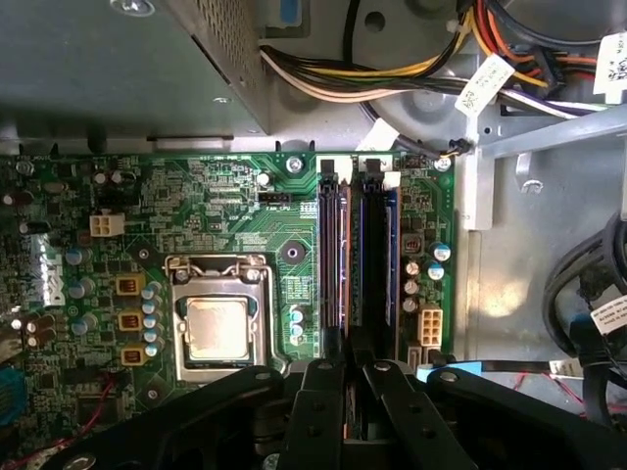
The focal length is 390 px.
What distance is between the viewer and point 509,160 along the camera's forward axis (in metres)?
0.204

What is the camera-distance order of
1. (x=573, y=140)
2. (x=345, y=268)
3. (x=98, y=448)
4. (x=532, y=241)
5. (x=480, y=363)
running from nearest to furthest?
(x=98, y=448) → (x=573, y=140) → (x=345, y=268) → (x=480, y=363) → (x=532, y=241)

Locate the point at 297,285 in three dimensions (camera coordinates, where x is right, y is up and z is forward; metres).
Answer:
(-0.008, -0.023, 0.196)

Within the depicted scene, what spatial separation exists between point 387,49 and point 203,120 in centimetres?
10.1

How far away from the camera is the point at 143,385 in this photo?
0.202 meters

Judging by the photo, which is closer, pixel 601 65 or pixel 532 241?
pixel 601 65

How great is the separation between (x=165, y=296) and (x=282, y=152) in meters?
0.093

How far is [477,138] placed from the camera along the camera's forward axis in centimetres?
19.3

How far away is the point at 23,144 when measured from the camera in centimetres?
19.4

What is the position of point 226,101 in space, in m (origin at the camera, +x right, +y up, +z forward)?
(-0.028, 0.043, 0.122)

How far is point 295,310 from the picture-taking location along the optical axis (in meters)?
0.193

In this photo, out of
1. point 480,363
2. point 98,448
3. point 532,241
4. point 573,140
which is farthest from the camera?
point 532,241

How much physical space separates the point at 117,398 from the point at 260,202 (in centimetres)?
12.8

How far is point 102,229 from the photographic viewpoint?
0.593 feet

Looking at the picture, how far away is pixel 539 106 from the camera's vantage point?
6.69 inches

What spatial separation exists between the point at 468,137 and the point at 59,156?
0.669 ft

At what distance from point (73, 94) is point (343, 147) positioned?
0.394ft

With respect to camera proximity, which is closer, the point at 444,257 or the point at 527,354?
the point at 444,257

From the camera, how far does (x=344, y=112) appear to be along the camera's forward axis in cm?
19.5

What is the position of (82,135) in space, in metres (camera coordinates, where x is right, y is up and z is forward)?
(-0.113, 0.051, 0.187)

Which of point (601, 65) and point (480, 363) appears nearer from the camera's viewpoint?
point (601, 65)

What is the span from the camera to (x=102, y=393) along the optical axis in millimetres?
202

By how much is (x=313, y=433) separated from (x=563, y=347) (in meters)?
0.183
